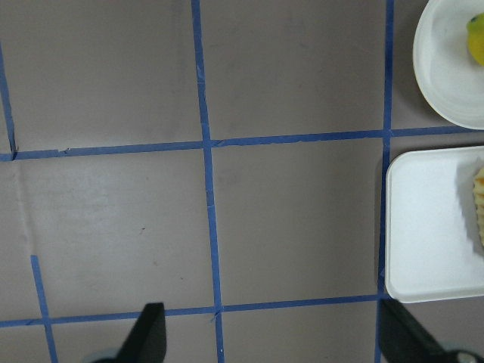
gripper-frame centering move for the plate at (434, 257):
26 cm right, 9 cm down
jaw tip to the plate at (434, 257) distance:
44 cm
